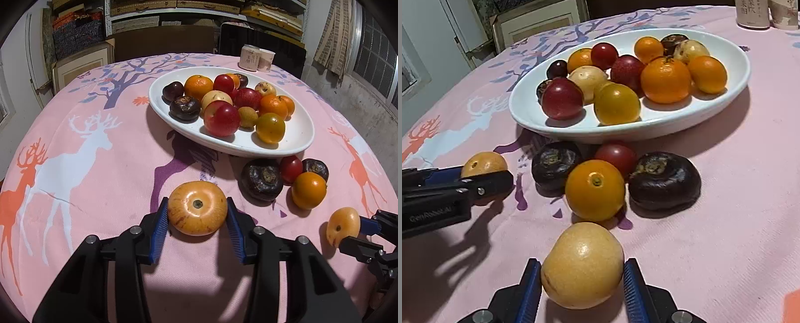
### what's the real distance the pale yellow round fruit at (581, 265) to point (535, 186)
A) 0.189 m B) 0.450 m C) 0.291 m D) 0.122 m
D

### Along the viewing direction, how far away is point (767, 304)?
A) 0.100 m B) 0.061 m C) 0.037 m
A

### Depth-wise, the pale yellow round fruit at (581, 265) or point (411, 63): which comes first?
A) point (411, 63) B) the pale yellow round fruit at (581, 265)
B

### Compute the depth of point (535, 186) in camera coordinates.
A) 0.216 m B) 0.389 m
A

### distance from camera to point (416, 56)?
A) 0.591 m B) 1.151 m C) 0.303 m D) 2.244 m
B

